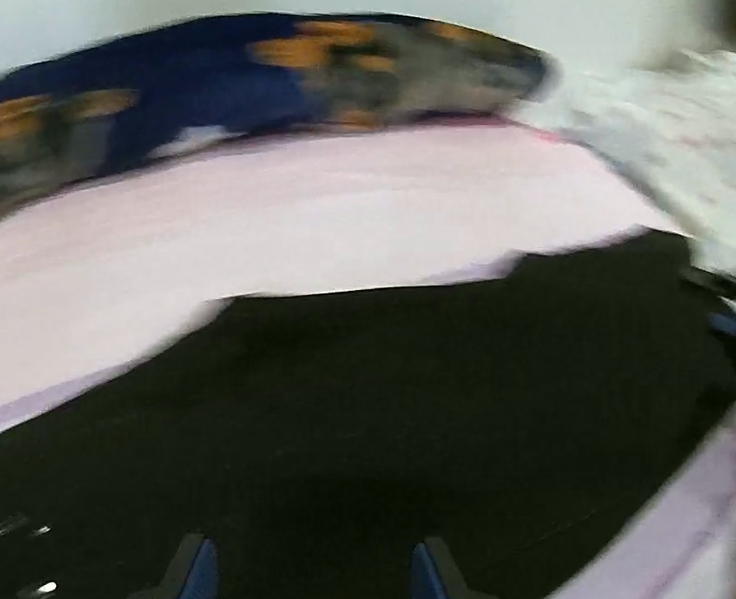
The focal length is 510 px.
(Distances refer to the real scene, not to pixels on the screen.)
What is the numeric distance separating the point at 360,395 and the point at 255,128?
0.324 m

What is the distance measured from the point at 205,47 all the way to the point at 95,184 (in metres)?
0.154

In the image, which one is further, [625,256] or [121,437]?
[625,256]

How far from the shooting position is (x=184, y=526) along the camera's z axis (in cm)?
17.8

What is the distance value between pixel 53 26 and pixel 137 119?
0.591 ft

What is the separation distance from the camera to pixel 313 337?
26.6 centimetres

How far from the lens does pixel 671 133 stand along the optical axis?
2.678 feet

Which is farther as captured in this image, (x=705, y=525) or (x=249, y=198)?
(x=249, y=198)

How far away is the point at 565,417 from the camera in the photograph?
264 mm

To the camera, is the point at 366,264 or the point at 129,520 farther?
the point at 366,264

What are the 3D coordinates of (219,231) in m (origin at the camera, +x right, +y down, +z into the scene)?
(-0.100, -0.049, 0.337)

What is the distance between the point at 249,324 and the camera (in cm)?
26.3

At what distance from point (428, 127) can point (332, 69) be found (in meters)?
0.135

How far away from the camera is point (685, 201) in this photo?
2.454ft

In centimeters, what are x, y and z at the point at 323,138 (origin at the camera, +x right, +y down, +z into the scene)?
(-3.9, -15.8, 47.8)

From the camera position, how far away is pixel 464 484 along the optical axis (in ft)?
0.721

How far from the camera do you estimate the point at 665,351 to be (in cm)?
33.6
